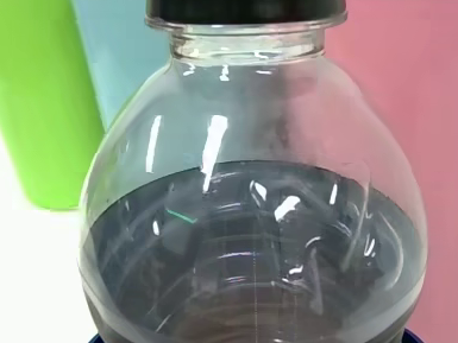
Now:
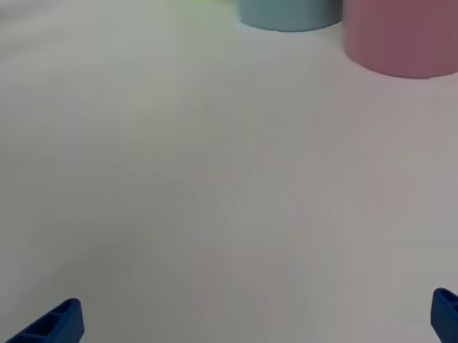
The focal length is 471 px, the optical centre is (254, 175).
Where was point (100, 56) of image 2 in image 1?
out of view
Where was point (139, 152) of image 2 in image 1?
out of view
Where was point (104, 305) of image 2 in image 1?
out of view
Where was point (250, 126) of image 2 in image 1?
out of view
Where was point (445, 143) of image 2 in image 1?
out of view
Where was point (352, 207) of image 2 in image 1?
out of view
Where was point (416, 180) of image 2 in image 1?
out of view
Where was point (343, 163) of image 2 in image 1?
out of view
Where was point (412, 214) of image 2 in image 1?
out of view
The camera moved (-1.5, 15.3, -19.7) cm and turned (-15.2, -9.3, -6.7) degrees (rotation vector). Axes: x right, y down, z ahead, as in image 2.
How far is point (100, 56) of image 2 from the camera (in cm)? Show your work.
In image 1: out of view, so can't triangulate
Estimated depth ≈ 56.7 cm
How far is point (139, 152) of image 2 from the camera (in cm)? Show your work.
In image 1: out of view, so can't triangulate
Estimated depth ≈ 42.0 cm
